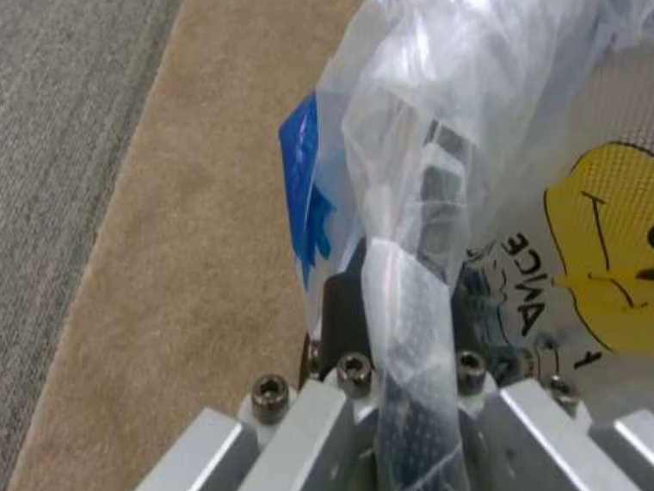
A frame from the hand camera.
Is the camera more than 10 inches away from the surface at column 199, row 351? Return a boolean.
true
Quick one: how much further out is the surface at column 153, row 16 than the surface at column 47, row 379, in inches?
7.8
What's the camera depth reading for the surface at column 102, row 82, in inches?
21.3
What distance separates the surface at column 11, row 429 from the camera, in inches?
15.1
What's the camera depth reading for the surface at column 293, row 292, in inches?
18.1
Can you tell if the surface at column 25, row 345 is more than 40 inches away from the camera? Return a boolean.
false
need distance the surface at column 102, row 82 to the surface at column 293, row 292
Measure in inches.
12.7
